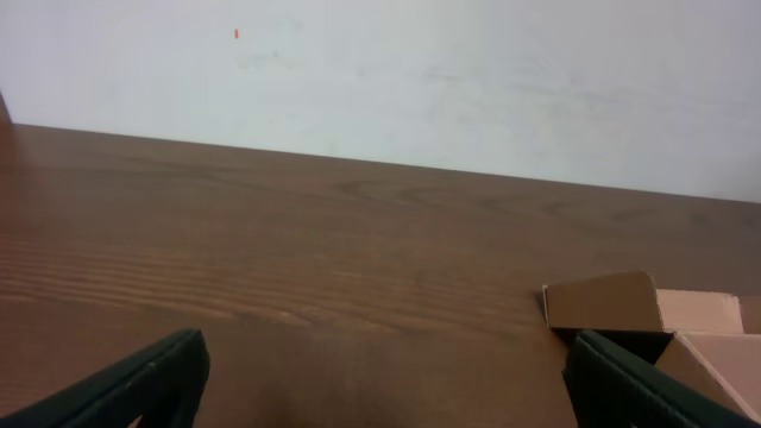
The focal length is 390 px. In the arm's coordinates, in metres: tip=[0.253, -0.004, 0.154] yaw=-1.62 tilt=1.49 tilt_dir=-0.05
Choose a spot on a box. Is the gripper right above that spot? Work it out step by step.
Box: at (618, 306)
Spot straight below the gripper: below the picture
Error right in the picture ≈ 0.175 m
Error up in the picture ≈ 0.132 m
Picture right, in the arm's axes = (cos(yaw), sin(yaw)) = (cos(-1.62), sin(-1.62)) = (-0.049, -0.999)
Picture up, in the arm's axes = (-sin(yaw), cos(yaw)) = (0.999, -0.049)
Move = error right × picture right + error up × picture up = 0.175 × (-0.049, -0.999) + 0.132 × (0.999, -0.049) = (0.123, -0.181) m
New position = tip + move = (0.253, -0.004) + (0.123, -0.181) = (0.376, -0.185) m
Length of the move = √(0.123² + (-0.181)²) = 0.219 m
Lined up (within 0.02 m)? 0.219 ≥ 0.02, so no
